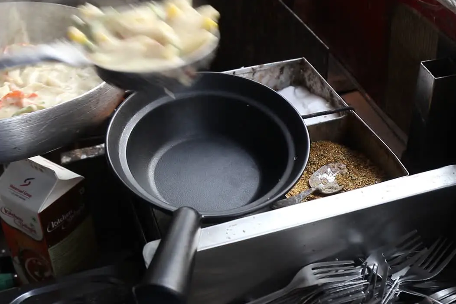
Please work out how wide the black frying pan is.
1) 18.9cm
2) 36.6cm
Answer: 1)
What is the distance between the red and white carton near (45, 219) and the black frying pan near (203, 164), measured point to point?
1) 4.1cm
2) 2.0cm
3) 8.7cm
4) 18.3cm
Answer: 4)
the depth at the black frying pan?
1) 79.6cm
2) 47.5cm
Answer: 1)
